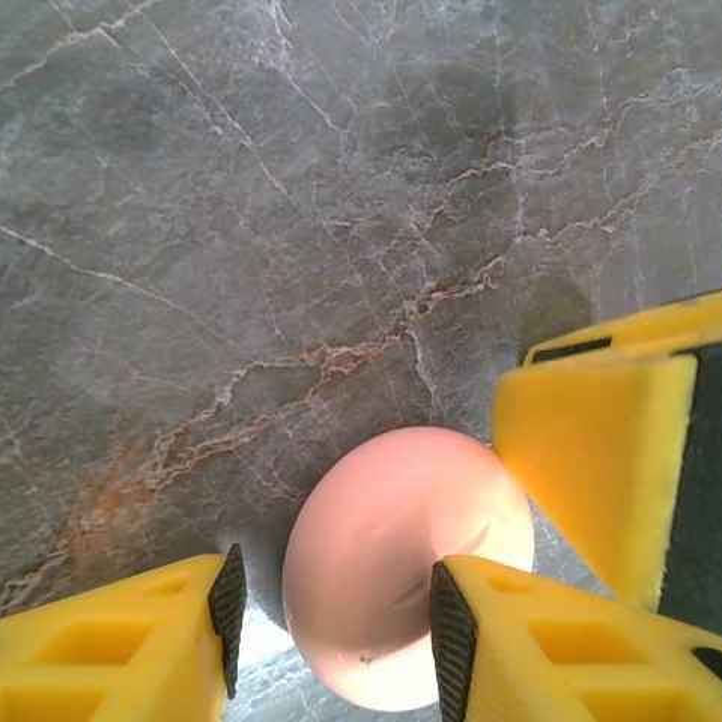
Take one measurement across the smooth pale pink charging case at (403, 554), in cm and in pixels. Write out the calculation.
True size: about 4.9 cm
Edge pixels: (316, 674), (483, 446)
Size in pixels = sqrt((483 - 316)^2 + (674 - 446)^2) = 283 px
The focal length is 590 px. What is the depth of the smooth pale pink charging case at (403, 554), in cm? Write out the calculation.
Distance = focal length * true size / size in pixels = 590 * 4.9 / 283 = 10.2 cm
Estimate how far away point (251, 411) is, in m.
0.10
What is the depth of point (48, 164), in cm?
7.9
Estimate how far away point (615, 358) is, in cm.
8.6
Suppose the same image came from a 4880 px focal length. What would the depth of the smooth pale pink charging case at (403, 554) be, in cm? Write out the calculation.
Distance = focal length * true size / size in pixels = 4880 * 4.9 / 283 = 84.5 cm
